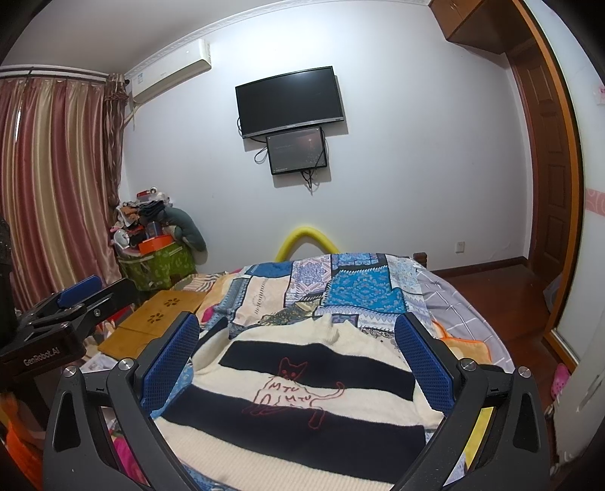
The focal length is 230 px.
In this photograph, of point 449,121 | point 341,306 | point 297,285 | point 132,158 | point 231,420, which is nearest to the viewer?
point 231,420

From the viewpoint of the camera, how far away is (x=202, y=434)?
23.8 cm

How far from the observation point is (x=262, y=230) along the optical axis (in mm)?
1802

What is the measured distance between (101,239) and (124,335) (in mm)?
1302

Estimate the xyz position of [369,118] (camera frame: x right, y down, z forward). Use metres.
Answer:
(0.529, -0.944, 1.414)

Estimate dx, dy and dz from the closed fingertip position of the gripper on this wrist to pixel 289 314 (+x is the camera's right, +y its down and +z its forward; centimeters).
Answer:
(-2.0, 16.4, 58.6)

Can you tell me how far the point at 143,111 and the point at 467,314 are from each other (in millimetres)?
2741

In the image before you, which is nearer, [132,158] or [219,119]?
[219,119]

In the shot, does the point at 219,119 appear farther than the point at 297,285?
Yes

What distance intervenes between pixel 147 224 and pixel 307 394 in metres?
1.81

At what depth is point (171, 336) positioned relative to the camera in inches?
3.37

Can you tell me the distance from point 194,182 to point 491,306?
8.122ft

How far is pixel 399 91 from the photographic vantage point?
129.6 cm

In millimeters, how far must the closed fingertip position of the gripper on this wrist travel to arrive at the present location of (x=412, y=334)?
64

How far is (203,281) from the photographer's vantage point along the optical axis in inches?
48.49

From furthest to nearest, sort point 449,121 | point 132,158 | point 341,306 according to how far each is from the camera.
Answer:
point 132,158 > point 449,121 > point 341,306

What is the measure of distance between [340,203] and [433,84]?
4.159 ft

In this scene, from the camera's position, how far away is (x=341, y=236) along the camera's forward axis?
5.659 ft

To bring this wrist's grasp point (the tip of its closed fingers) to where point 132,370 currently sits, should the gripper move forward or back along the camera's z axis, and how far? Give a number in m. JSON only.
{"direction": "back", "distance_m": 0.067}

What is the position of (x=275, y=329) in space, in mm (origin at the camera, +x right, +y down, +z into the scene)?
(-48, 191, 543)

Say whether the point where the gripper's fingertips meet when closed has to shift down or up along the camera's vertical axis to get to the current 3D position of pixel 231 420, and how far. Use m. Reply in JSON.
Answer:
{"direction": "down", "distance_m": 0.204}

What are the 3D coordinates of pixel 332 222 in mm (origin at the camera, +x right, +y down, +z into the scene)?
(273, -210, 1704)

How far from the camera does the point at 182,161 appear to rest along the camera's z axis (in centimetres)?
171.8

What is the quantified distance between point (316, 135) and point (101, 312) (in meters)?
1.60

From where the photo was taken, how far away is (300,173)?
162.3cm

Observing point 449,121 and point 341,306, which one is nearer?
point 341,306

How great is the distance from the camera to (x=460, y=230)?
1.55 meters
